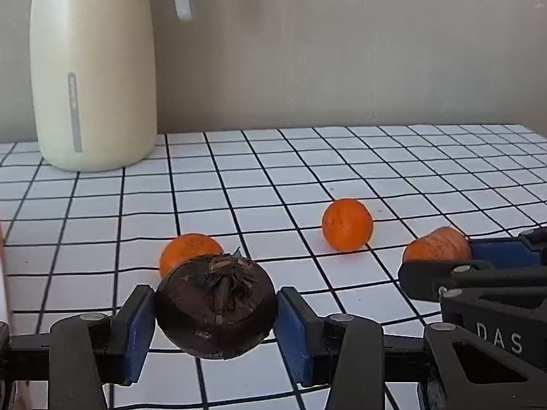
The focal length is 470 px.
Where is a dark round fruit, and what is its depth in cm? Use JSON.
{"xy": [215, 306], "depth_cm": 13.5}
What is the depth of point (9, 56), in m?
0.536
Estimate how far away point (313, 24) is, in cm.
57.1
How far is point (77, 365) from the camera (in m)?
0.080
